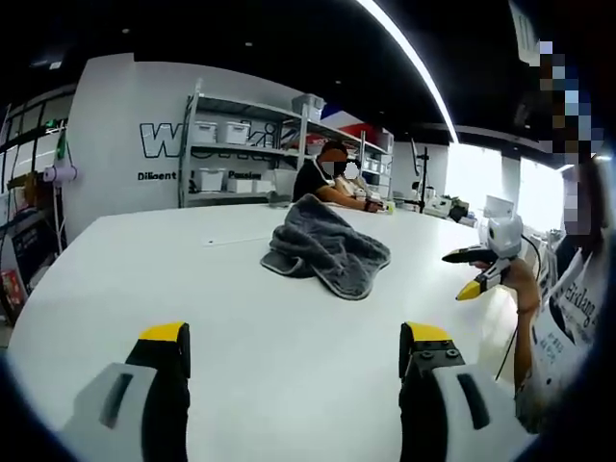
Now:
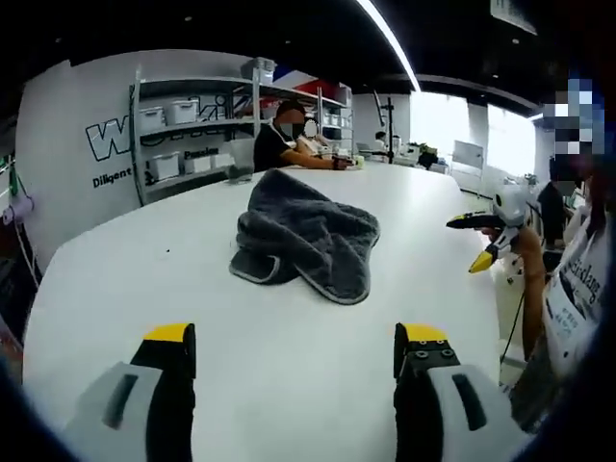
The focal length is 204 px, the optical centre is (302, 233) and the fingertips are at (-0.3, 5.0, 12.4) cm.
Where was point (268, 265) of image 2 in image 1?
[291, 263]
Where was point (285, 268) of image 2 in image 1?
[305, 267]
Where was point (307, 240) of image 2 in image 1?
[325, 248]
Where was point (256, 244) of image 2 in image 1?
[285, 248]
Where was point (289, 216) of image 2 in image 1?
[315, 232]
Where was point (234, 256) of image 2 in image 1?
[266, 255]
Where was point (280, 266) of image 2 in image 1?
[301, 264]
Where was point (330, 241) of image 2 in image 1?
[345, 256]
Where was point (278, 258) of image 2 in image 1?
[301, 259]
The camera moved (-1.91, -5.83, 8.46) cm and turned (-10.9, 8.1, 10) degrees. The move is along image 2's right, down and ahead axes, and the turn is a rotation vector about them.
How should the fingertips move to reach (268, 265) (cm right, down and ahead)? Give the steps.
Match in image 1: (291, 263)
Lens distortion: small
With the camera's turn undone = (291, 263) rotated by (10.9, -8.1, -10) degrees = (264, 228)
Shift in y = 228 - 265 = -37 px
Pixels from centre = 228 - 233 = -5 px
Depth = (focal length * move down - pixels from centre * move ahead) / shift = (204 * (-5.83) - (-5) * 8.46) / (-37) = (-1189.32 - (-42.3)) / (-37) = -1147.02 / (-37) = 31.0 cm
Right of the camera: about -5.4 cm
Down from the camera: about 5.0 cm
Offset = (right, down, depth) - fingertips = (-5.4, 5.0, 31.0) - (-0.3, 5.0, 12.4) = (-5.1, 0.0, 18.6) cm
Between the fingers? no
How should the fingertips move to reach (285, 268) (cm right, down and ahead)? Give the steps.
Match in image 1: (305, 267)
Lens distortion: small
With the camera's turn undone = (305, 267) rotated by (10.9, -8.1, -10) degrees = (279, 230)
Shift in y = 230 - 268 = -38 px
Pixels from centre = 230 - 233 = -3 px
Depth = (focal length * move down - pixels from centre * move ahead) / shift = (204 * (-5.83) - (-3) * 8.46) / (-38) = (-1189.32 - (-25.38)) / (-38) = -1163.94 / (-38) = 30.6 cm
Right of the camera: about -2.7 cm
Down from the camera: about 5.4 cm
Offset = (right, down, depth) - fingertips = (-2.7, 5.4, 30.6) - (-0.3, 5.0, 12.4) = (-2.4, 0.4, 18.2) cm
Between the fingers? no
